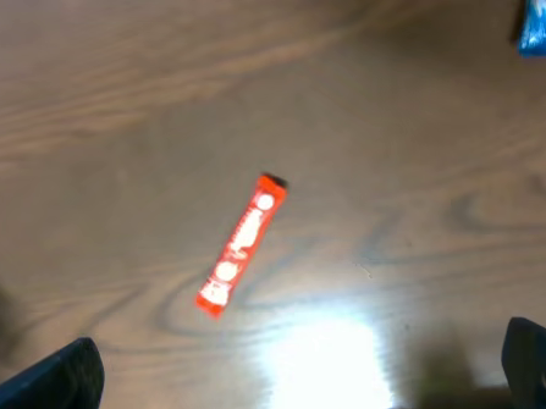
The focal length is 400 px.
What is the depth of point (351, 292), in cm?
40.2
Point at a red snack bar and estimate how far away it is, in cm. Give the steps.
Pixel: (268, 197)
Endpoints: (206, 311), (276, 180)
Span in pixels = sqrt((276 - 206)^2 + (311 - 180)^2) = 149 px
Real span: about 15.7 cm
Depth = focal length * real span / span in pixels = 400 * 15.7 / 149 = 42.1 cm
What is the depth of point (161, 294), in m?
0.44
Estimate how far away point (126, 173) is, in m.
0.44
